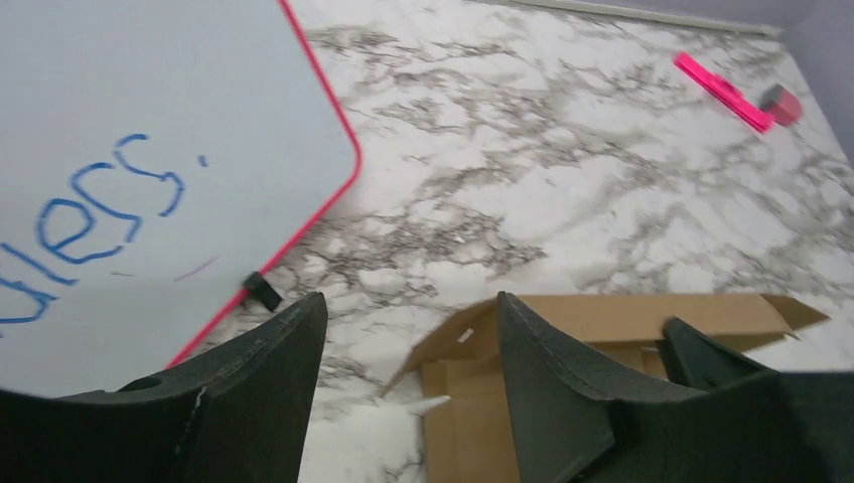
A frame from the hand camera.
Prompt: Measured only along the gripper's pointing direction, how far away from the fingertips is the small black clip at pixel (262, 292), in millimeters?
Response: 92 mm

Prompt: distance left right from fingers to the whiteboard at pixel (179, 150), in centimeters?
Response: Left 13.8 cm

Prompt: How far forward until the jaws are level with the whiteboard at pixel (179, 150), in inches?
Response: 4.9 in

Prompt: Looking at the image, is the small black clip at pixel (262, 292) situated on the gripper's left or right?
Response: Left

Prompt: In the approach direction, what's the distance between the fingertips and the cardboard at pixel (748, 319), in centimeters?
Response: 6.3 cm

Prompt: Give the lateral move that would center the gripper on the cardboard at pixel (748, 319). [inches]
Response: Right 8.5 in

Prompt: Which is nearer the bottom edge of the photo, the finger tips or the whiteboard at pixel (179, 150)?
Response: The finger tips

